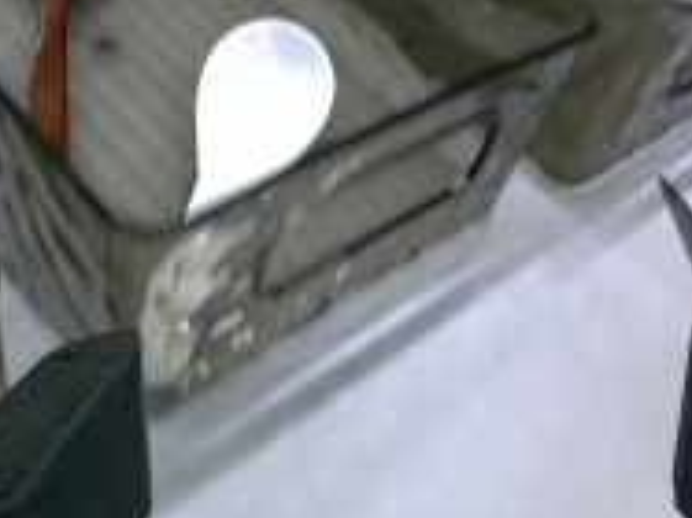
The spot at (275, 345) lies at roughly twenty-three centimetres from the camera.
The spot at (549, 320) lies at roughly twenty-six centimetres from the camera.
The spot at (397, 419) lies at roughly twenty-two centimetres from the camera.
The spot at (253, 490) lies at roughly twenty centimetres from the camera.
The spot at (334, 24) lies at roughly thirty-two centimetres from the camera.
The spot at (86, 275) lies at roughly seventeen centimetres from the camera.
